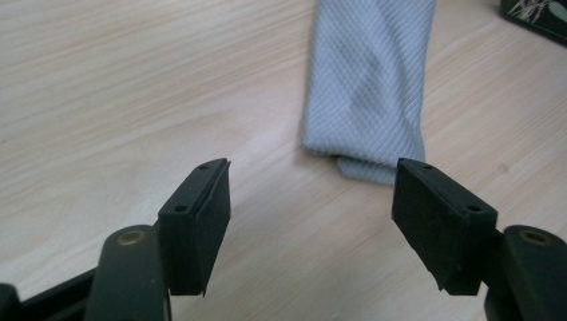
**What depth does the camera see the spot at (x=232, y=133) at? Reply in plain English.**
15.1 cm, roughly.

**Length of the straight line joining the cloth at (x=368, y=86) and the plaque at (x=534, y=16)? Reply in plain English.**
My estimate is 15.0 cm.

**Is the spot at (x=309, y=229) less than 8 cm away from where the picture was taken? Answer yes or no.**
No.

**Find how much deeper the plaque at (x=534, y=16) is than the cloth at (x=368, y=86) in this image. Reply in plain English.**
The plaque at (x=534, y=16) sits 4.7 cm further back.

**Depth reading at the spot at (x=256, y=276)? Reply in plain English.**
Roughly 13.2 cm from the viewpoint.

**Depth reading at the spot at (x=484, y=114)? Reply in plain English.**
It's roughly 18.0 cm from the lens.

